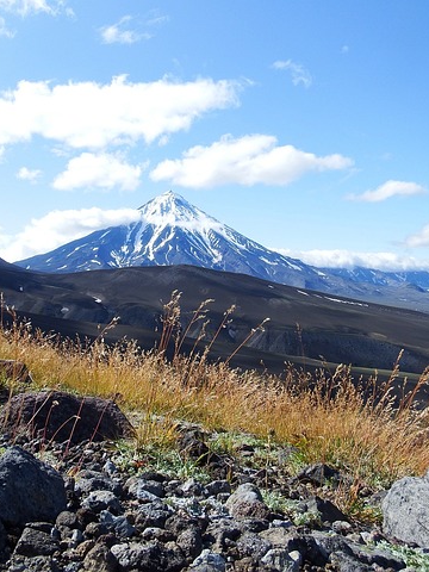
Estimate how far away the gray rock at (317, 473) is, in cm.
425.0
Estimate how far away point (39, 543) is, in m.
2.295
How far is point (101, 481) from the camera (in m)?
3.117
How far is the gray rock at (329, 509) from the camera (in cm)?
343.3
